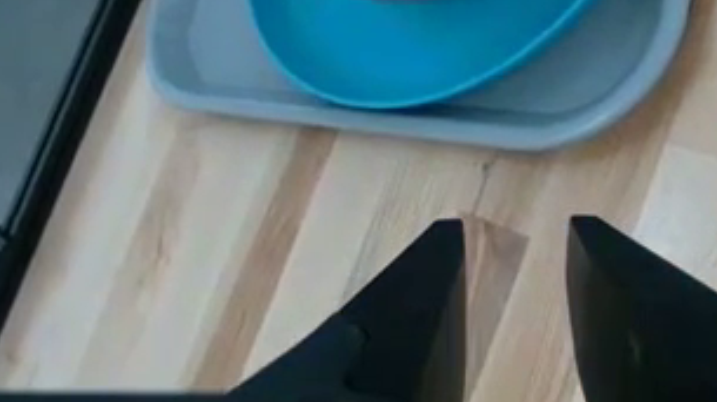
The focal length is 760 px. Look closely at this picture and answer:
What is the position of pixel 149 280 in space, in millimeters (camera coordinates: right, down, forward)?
(-127, 48, 494)

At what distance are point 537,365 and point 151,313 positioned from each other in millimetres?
255

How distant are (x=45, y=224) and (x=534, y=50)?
398 mm

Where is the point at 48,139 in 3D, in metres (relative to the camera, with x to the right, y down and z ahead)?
(-0.218, -0.045, 0.568)

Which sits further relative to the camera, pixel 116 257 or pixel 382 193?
pixel 116 257

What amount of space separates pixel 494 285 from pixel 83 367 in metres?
0.293

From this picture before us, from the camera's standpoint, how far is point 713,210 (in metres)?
0.294

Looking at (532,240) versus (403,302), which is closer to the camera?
(403,302)

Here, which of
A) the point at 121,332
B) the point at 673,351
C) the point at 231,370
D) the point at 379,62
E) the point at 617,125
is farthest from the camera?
the point at 121,332

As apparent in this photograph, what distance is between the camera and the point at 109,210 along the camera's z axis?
53.2 centimetres

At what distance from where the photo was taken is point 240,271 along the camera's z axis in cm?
44.8

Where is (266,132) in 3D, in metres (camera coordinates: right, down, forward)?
(-0.053, -0.041, 0.456)

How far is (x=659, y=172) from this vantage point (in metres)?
0.310

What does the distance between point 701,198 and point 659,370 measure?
0.254m

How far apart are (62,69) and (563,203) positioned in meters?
2.154

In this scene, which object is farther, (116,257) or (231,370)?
(116,257)

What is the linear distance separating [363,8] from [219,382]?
22.0cm

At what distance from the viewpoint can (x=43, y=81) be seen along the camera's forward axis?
229.0 cm

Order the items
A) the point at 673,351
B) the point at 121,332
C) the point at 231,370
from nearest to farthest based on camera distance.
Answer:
the point at 673,351
the point at 231,370
the point at 121,332

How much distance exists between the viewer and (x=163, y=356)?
472 mm

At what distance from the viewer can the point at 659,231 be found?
1.004 feet

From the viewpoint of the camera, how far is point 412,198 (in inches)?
15.14

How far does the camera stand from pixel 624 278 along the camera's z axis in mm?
82
